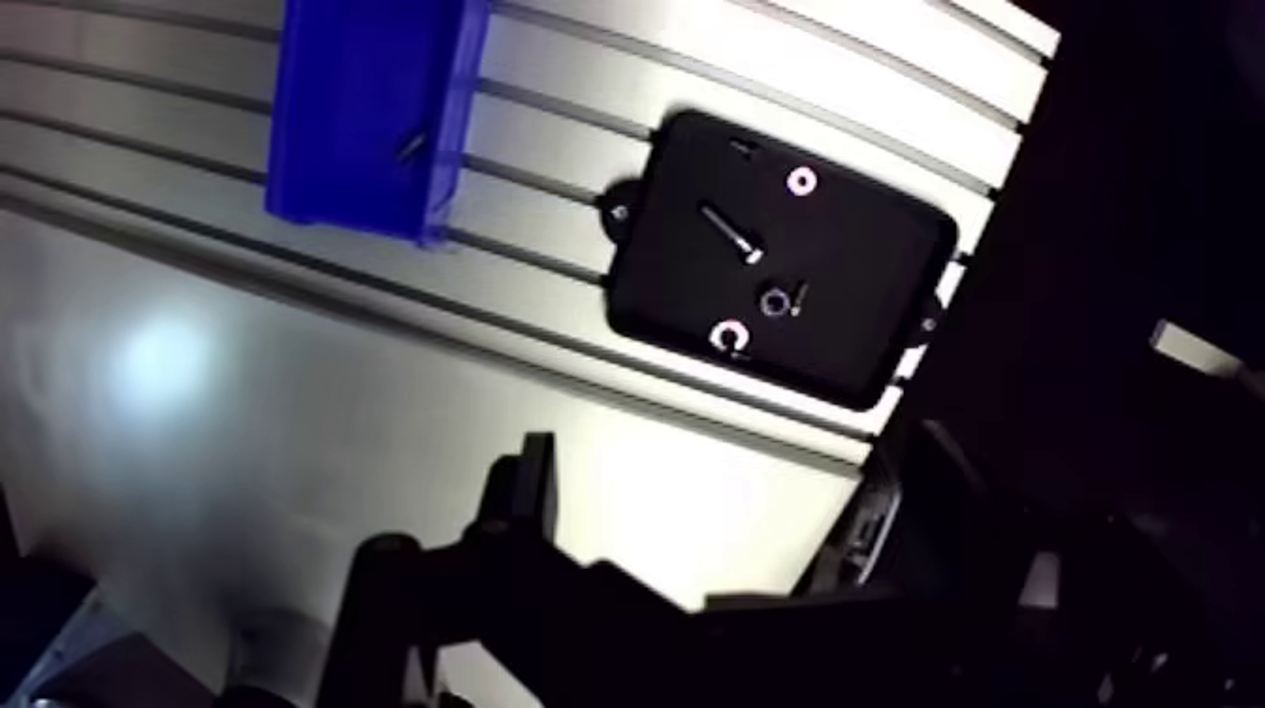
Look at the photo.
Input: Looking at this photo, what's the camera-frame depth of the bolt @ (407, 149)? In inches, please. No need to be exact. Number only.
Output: 17
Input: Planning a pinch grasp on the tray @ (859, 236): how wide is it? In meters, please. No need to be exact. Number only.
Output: 0.15
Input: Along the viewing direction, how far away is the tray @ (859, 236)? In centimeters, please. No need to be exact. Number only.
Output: 44
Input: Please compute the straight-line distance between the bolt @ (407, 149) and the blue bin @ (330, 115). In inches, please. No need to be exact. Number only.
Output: 2
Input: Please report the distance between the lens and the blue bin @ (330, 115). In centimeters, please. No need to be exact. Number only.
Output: 42
